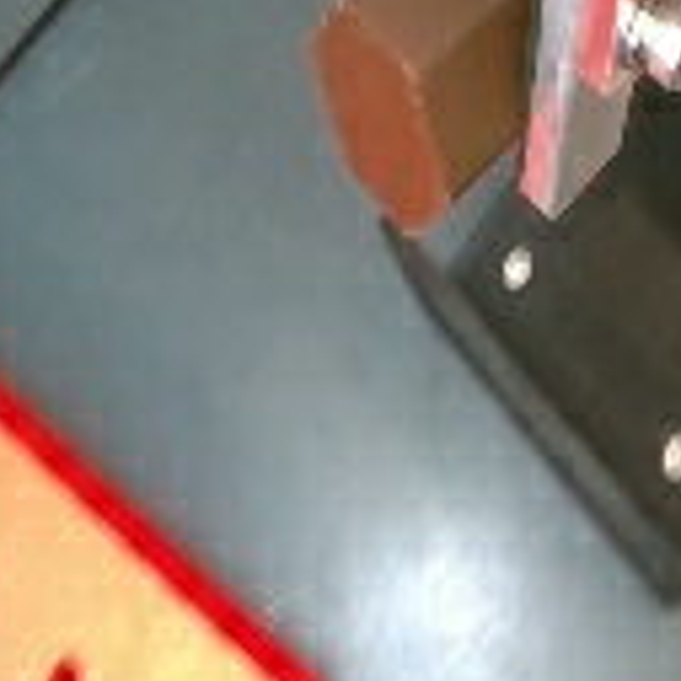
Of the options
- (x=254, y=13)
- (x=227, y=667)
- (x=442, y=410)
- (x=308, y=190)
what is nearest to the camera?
(x=227, y=667)

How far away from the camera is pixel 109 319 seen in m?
0.364

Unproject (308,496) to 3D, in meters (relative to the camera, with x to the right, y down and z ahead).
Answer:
(-0.011, 0.043, 0.324)

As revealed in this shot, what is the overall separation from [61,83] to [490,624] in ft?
0.865

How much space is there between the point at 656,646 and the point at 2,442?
0.230 meters

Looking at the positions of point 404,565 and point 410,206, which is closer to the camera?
point 410,206

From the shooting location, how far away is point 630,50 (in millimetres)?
105

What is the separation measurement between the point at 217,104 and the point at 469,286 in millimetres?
132

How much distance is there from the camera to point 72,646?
285 millimetres

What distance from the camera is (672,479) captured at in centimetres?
28.0

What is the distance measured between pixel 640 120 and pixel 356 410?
0.437 ft

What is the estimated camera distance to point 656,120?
285mm

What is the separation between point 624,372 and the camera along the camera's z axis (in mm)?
291

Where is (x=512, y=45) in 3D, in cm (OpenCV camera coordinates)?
(2.7, -3.5, 12.8)

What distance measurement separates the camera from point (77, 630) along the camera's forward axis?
0.936 feet

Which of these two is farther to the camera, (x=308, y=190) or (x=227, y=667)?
(x=308, y=190)

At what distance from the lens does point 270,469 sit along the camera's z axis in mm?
331

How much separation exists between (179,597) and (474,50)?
194 millimetres

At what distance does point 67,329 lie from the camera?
0.368 metres

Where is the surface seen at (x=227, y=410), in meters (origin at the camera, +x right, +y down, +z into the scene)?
(-0.043, 0.020, 0.340)

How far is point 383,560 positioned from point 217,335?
0.318ft

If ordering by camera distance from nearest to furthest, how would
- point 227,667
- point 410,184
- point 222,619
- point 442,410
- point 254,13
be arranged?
1. point 410,184
2. point 227,667
3. point 222,619
4. point 442,410
5. point 254,13

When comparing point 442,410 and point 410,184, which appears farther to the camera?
point 442,410
